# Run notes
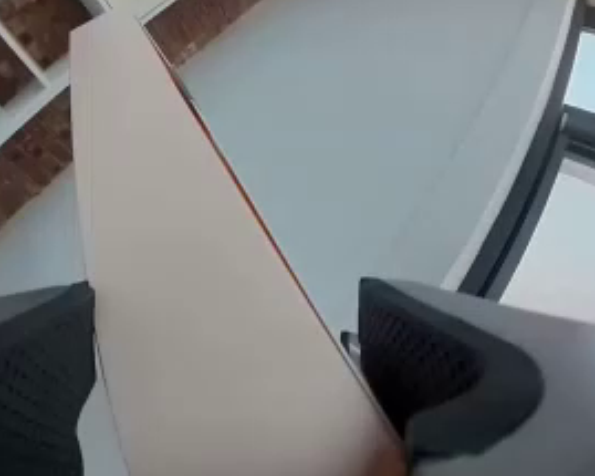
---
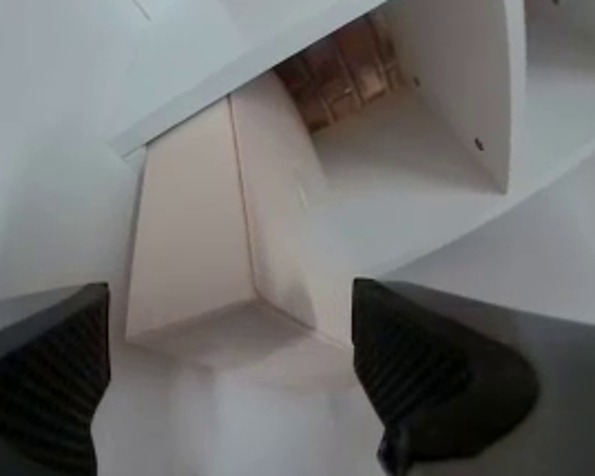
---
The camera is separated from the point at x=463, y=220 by 33.3 cm.
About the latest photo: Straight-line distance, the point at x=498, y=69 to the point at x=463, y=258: 29.6 cm.
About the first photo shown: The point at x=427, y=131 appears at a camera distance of 63.7 cm.
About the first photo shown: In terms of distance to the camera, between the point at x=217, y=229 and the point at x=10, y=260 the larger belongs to the point at x=10, y=260.
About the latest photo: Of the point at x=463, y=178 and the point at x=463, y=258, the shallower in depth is the point at x=463, y=178.
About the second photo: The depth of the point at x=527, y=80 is 34.8 cm.
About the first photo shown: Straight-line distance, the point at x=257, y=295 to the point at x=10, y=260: 118.6 cm.
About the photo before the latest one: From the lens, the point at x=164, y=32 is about 95.5 cm away.
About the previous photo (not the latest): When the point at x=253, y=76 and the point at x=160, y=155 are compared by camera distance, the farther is the point at x=253, y=76.
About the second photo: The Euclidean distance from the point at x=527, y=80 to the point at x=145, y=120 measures 42.9 cm.
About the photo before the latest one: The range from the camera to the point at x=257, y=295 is 8.5 cm.
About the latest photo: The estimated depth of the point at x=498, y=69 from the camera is 20.1 cm.
